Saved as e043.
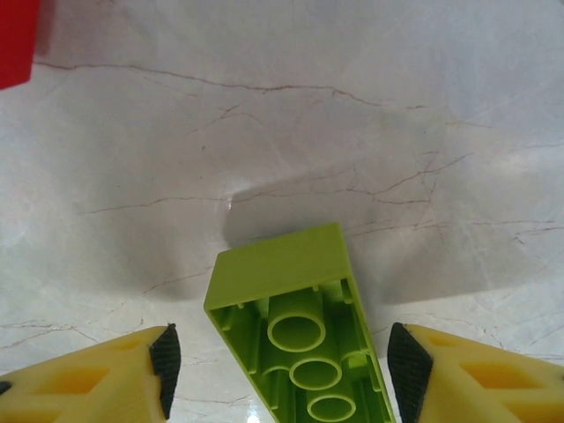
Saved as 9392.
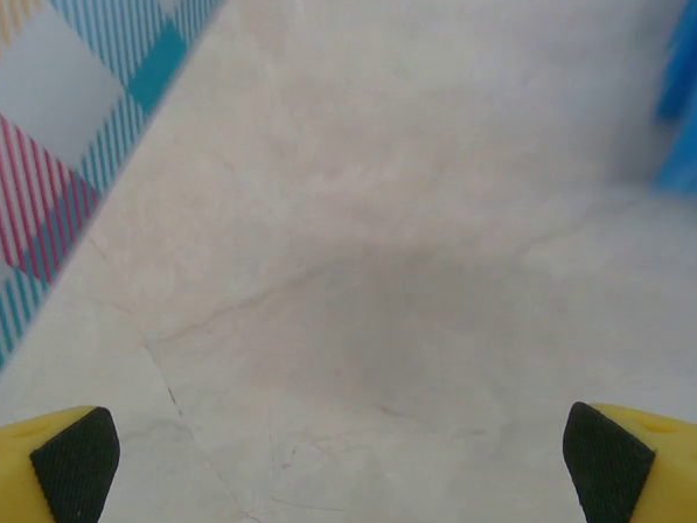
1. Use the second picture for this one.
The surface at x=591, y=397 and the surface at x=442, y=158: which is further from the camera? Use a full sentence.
Comparing how far the surface at x=591, y=397 and the surface at x=442, y=158 are from the camera, the farther is the surface at x=442, y=158.
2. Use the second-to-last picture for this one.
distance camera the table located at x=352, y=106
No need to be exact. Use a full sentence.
The range from the camera to the table located at x=352, y=106 is 7cm.
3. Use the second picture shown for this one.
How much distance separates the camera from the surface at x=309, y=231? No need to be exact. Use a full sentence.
The z-distance from the camera to the surface at x=309, y=231 is 26cm.
